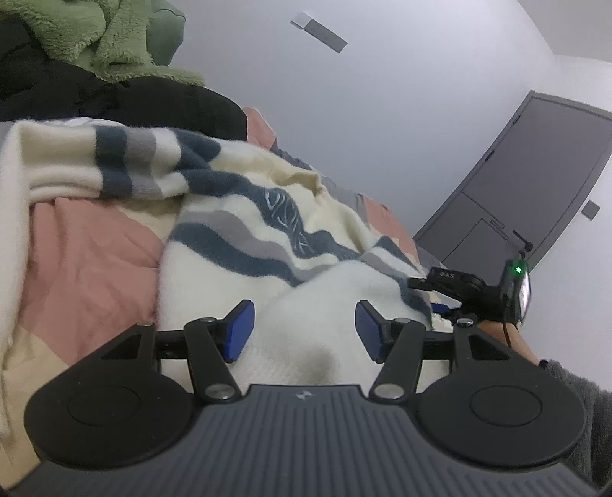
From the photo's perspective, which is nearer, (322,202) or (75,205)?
(75,205)

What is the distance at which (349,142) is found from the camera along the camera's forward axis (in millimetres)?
1712

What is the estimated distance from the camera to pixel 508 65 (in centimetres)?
137.7

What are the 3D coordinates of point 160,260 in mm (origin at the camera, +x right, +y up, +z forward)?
(-131, -16, 232)

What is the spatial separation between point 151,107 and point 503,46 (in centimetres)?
225.6

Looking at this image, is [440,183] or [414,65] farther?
[440,183]

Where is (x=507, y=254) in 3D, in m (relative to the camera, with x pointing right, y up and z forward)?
(1.088, -0.066, 1.248)

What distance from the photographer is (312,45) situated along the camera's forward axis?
1.382 meters

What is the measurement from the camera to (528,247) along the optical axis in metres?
1.138

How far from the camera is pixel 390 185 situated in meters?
1.867

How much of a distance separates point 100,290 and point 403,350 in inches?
7.66

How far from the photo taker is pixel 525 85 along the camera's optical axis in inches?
56.71

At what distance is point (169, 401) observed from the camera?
2.05 inches

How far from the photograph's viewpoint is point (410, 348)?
0.265ft

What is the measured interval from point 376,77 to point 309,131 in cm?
55.3

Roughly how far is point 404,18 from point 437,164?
3.406ft

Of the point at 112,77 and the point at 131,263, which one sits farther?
the point at 112,77

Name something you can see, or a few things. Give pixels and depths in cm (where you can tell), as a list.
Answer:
- sweater [245, 226]: 29.6 cm
- grey sleeve [589, 421]
- black garment [126, 107]: 34.9 cm
- grey door [536, 184]: 122.4 cm
- white wall [383, 96]: 155.5 cm
- green fleece [111, 42]: 30.5 cm
